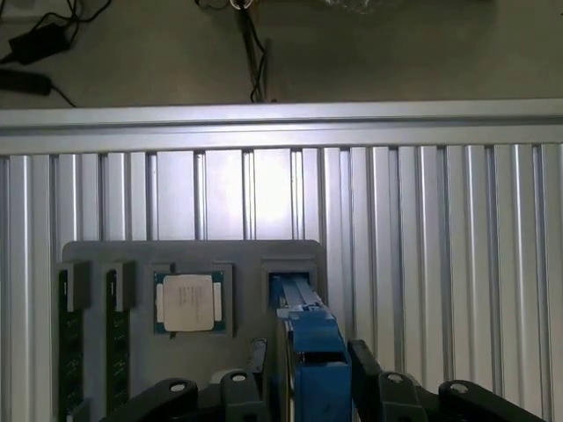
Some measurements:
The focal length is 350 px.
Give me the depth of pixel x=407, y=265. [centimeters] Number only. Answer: 28.1
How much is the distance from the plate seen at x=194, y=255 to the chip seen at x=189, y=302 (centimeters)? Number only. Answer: 3.7
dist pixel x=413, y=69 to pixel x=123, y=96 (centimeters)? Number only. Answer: 95.7
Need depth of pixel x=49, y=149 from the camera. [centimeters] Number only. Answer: 27.8
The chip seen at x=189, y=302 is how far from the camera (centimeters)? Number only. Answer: 25.6
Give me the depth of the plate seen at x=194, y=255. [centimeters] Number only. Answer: 27.2
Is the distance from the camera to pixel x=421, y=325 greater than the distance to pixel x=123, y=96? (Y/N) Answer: N
